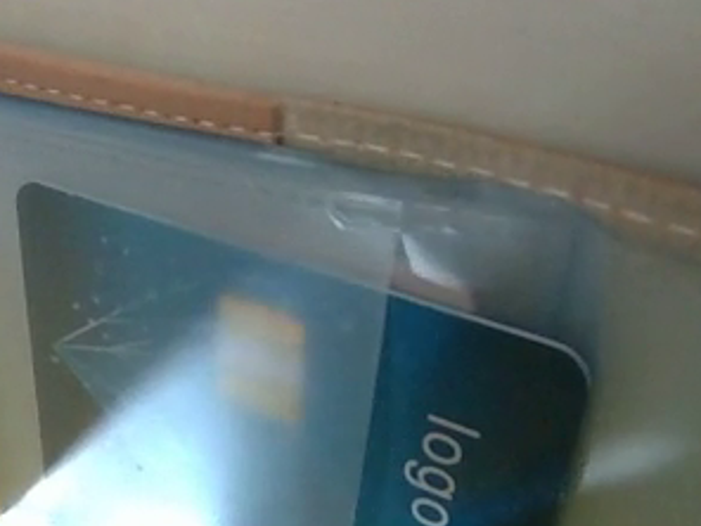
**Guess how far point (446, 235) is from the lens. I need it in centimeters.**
Roughly 7.4 cm.

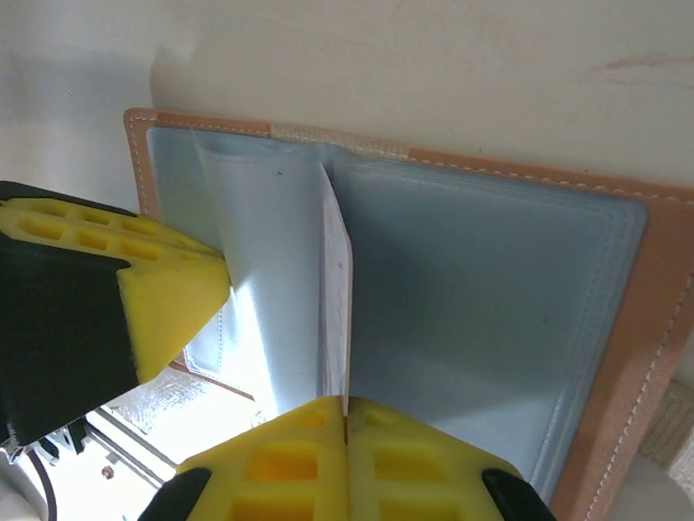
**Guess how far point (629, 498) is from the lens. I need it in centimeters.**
Roughly 10.5 cm.

